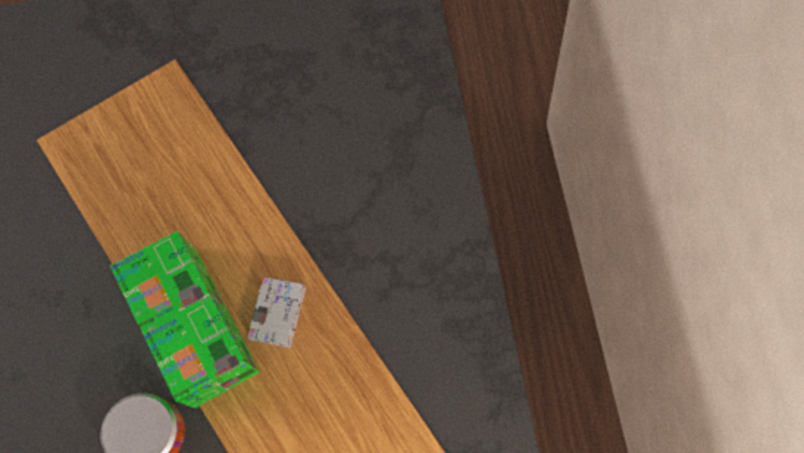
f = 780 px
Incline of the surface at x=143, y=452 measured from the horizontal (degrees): 0 degrees
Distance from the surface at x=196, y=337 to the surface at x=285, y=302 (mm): 111 millimeters
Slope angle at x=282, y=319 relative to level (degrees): 0 degrees
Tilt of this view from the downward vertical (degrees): 21 degrees
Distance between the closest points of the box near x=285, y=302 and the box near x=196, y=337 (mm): 7 millimeters
